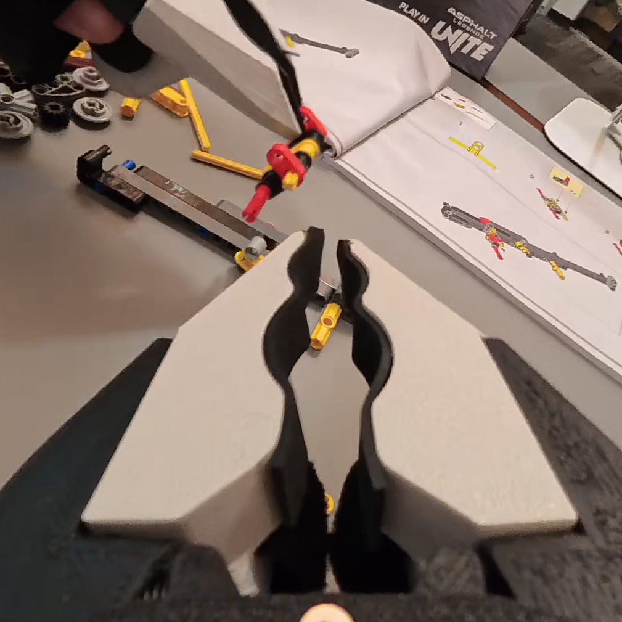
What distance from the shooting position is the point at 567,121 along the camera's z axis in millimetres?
475

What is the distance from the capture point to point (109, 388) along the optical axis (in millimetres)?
87

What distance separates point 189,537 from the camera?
2.57 inches

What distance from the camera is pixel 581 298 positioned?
310 mm

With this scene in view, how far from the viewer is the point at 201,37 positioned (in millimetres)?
150

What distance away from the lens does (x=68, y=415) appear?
174 millimetres

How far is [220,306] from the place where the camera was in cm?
10.5

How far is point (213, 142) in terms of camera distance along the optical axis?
0.281 metres
